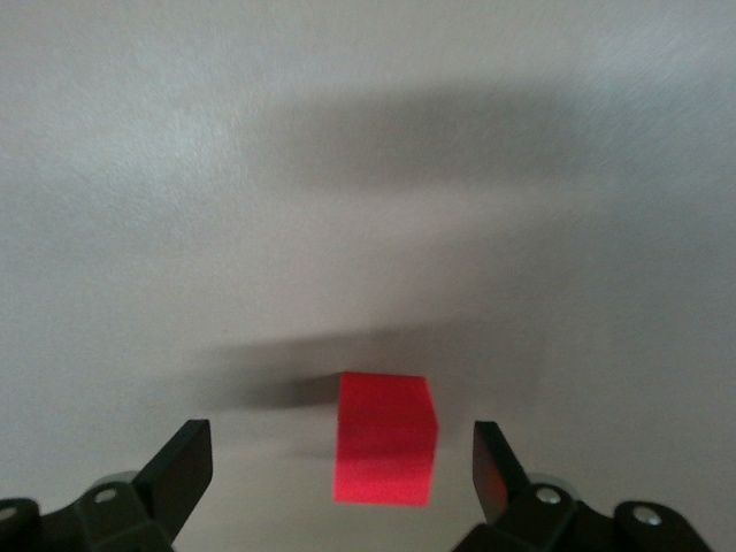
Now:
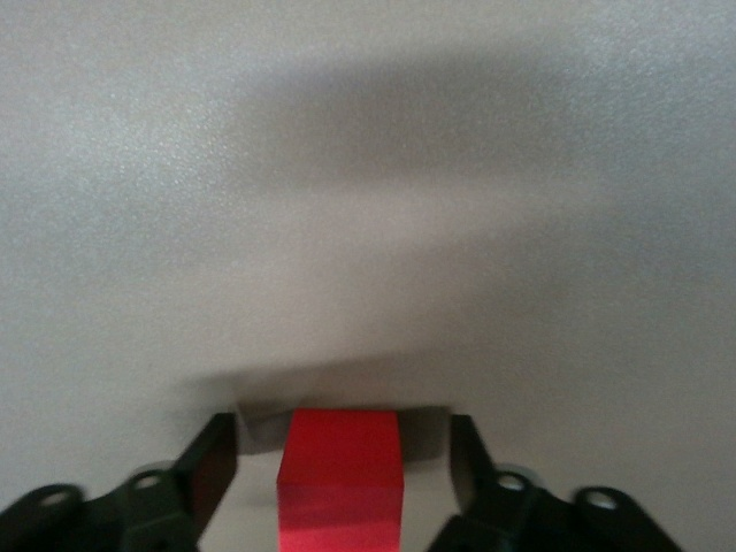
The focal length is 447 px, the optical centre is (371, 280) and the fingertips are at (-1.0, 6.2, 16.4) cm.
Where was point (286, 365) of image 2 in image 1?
[321, 334]
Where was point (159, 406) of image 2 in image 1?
[191, 372]
